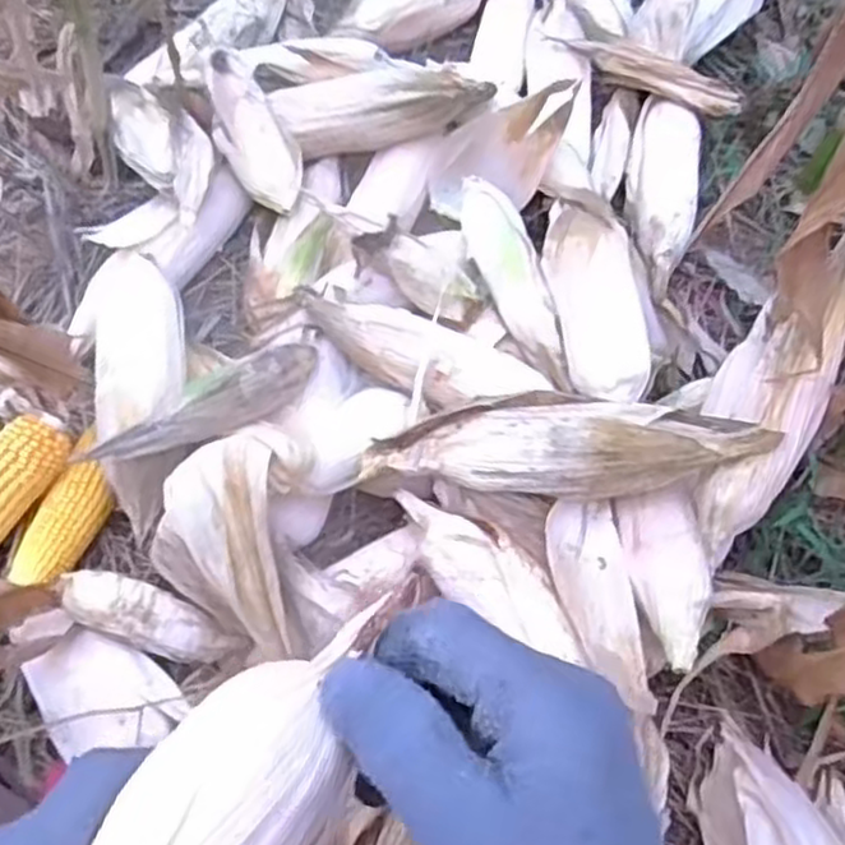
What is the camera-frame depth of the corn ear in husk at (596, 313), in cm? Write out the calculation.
Opposite edges: (574, 205), (618, 400)
Physical size across the view: about 18.9 cm
Apparent size = sqrt((618 - 574)^2 + (400 - 205)^2) = 200 px
Focal length: about 890 px
Depth = focal length * physical size / apparent size = 890 * 18.9 / 200 = 84.1 cm
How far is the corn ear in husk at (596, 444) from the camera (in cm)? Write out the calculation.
Opposite edges: (395, 436), (768, 452)
Physical size across the view: about 30.3 cm
Apparent size = sqrt((768 - 395)^2 + (452 - 436)^2) = 373 px
Depth = focal length * physical size / apparent size = 890 * 30.3 / 373 = 72.3 cm
